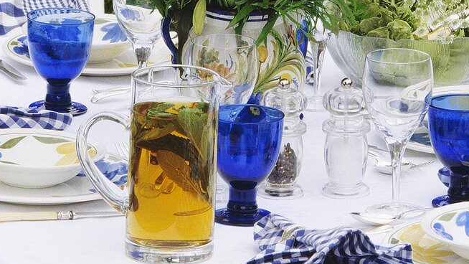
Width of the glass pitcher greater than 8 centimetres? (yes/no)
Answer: Yes.
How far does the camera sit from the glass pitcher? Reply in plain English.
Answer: The glass pitcher sits about 178 centimetres away.
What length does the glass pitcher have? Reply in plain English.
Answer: Maybe 22 centimetres.
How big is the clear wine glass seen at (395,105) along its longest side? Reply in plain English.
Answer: Best guess, 20 centimetres.
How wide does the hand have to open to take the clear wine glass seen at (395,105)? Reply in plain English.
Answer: 7 centimetres
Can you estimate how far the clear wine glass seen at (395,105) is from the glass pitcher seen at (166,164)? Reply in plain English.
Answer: It comes to 33 centimetres.
